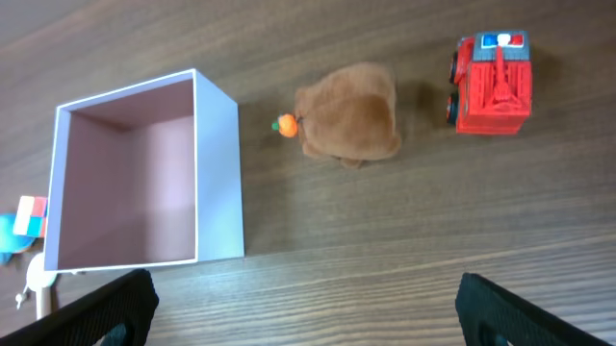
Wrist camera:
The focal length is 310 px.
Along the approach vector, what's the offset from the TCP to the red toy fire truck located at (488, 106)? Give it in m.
About 0.181 m.
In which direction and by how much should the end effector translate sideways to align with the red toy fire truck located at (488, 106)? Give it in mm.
Estimate: 148 mm right.
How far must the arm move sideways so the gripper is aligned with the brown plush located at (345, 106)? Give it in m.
About 0.032 m right, I think.
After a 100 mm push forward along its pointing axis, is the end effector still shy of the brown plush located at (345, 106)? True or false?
True.
